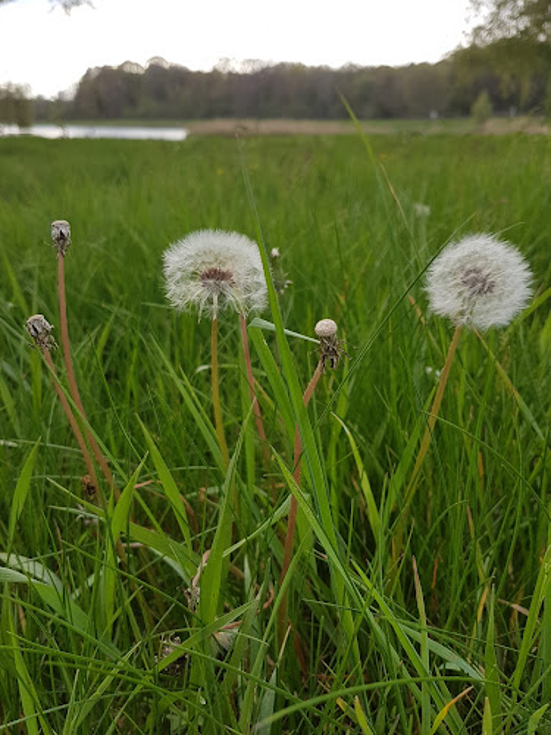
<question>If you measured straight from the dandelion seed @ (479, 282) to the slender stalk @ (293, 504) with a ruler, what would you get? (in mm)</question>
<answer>135 mm</answer>
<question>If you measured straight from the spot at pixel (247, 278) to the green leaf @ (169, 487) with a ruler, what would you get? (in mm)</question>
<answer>107 mm</answer>
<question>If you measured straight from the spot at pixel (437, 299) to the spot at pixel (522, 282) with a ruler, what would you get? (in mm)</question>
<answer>39 mm</answer>
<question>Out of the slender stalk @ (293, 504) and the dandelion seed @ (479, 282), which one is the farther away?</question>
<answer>the dandelion seed</answer>
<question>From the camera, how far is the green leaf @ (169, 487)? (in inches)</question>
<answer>13.5 in</answer>
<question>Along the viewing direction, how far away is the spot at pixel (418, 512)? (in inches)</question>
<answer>16.1 in</answer>
